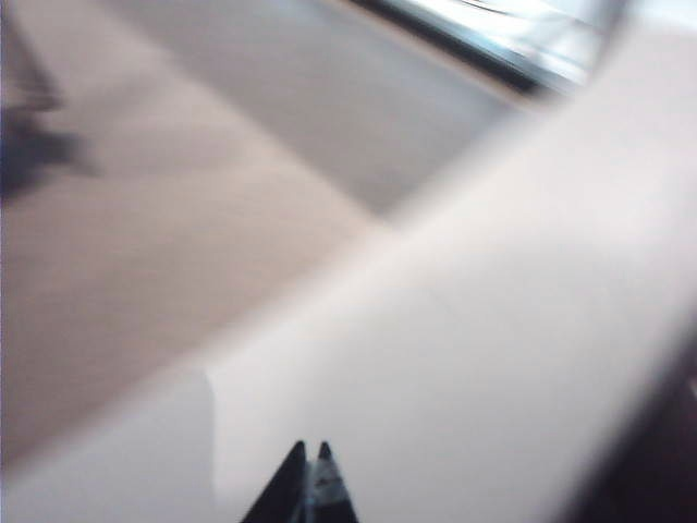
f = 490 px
Q: Need depth of point <393, 170> from the camera. Give it in feet.
A: 4.2
Q: need distance point <435, 433> to point <398, 89>
Give it in feet.
A: 4.7
Q: What distance is there between point <239, 90> and point <567, 20> (feet)?
A: 3.1
Q: whether point <435, 433> is farther from the viewer than point <567, 20>
A: no
Q: How far is point <349, 169> from point <22, 377> (feet)?
A: 2.7
Q: From where the camera stands, is point <22, 377> or point <398, 89> closer?
A: point <22, 377>
